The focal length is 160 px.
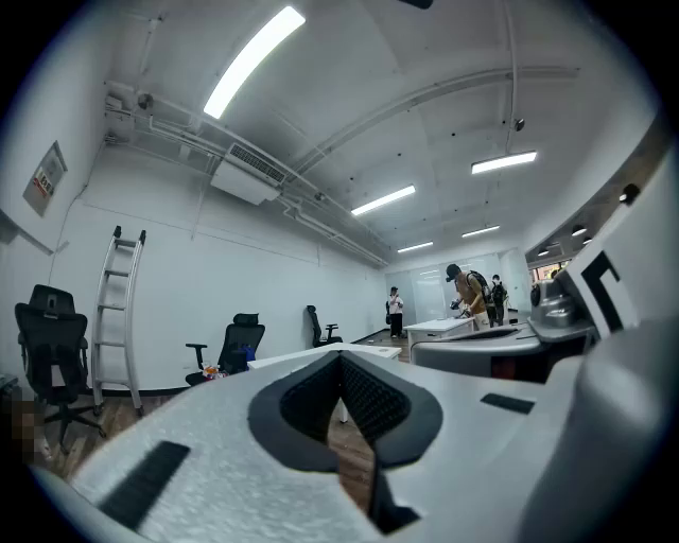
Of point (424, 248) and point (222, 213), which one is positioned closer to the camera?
point (222, 213)

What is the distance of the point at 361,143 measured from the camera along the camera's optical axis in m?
2.272

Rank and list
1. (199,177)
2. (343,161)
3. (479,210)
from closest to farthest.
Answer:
1. (199,177)
2. (343,161)
3. (479,210)

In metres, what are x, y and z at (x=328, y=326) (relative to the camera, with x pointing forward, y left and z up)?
(3.242, 0.197, -1.128)

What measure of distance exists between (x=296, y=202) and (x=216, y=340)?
2.612 meters

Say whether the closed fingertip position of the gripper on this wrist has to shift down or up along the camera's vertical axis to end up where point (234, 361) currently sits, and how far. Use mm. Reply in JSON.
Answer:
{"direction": "down", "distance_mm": 943}

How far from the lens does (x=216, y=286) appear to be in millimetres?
1953

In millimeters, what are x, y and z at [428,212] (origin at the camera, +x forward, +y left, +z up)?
(4469, -2816, 1862)

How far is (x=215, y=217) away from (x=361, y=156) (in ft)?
8.751

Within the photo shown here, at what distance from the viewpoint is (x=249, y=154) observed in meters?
1.673

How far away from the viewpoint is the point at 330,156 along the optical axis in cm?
248.0

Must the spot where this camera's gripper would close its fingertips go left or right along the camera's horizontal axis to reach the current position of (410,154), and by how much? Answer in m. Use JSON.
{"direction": "right", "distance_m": 1.354}

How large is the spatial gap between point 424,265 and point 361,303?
112.19 inches

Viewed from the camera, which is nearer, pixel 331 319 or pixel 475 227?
pixel 331 319

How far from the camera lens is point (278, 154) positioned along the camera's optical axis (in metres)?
2.150

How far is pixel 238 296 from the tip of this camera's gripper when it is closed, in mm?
2580

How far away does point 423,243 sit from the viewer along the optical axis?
4.917m

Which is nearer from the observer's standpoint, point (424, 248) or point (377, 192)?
point (377, 192)

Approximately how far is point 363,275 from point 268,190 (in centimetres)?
409.5

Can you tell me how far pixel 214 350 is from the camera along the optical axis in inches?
67.84

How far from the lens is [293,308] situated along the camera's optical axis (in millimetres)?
2968

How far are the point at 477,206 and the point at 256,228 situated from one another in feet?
20.473

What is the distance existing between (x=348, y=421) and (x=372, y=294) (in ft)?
15.917

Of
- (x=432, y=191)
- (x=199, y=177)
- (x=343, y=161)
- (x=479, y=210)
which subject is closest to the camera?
(x=199, y=177)

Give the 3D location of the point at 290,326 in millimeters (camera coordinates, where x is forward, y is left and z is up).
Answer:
(2816, 878, -999)

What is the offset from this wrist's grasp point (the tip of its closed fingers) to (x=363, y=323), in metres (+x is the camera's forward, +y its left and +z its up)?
(4.765, -0.792, -1.581)

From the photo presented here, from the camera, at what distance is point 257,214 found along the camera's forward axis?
2.699 m
